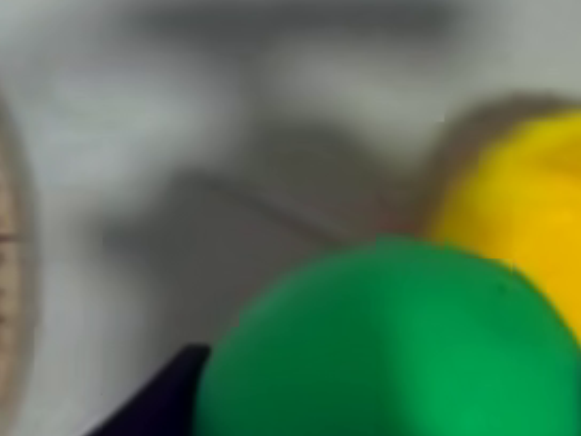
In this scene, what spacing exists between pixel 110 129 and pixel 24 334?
98mm

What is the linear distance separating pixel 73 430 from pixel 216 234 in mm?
112

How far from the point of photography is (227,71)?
14.53 inches

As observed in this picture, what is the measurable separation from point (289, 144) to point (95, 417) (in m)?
0.152

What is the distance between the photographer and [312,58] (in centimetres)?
37.3

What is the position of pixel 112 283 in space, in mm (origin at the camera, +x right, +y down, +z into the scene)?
(-80, 29, 363)

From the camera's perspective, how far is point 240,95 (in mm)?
370

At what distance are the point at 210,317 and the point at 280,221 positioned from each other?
0.175 ft

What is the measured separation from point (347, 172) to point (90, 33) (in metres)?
0.133

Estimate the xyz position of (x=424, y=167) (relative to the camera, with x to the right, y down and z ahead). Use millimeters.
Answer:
(61, -23, 379)

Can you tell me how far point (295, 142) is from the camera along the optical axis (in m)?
0.372

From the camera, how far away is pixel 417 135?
0.378 m

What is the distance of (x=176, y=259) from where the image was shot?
367mm

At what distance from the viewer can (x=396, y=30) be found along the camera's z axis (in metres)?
0.377

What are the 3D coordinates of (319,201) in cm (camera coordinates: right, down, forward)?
(1.3, -0.7, 37.4)

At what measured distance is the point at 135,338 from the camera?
365 millimetres

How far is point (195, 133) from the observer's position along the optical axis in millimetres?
367
